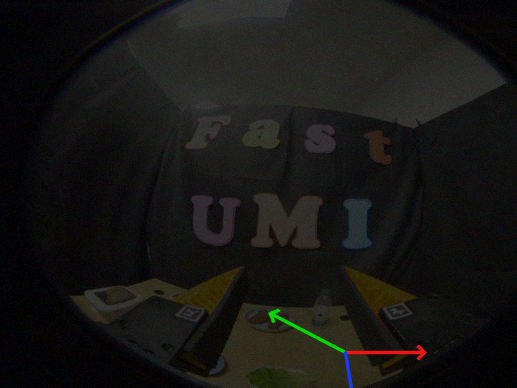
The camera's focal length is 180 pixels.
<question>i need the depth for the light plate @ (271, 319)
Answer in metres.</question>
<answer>0.54 metres.</answer>
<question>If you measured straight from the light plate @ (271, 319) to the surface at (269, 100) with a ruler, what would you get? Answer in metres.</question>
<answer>My estimate is 2.84 metres.</answer>
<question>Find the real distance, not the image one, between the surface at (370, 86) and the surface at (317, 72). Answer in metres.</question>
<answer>The distance is about 0.79 metres.</answer>
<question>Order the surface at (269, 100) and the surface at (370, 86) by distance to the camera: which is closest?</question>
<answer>The surface at (370, 86) is closer to the camera.</answer>
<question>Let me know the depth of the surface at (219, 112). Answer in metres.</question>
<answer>That's 1.25 metres.</answer>
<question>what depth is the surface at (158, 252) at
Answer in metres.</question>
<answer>Around 0.98 metres.</answer>
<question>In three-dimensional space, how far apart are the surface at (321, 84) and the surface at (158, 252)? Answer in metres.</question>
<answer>Approximately 2.76 metres.</answer>
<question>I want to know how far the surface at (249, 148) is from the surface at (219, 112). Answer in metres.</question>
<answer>Approximately 0.52 metres.</answer>
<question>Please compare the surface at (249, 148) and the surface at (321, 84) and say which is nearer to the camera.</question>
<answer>Closer: the surface at (249, 148)</answer>
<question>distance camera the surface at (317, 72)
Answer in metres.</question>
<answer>It's 1.68 metres away.</answer>
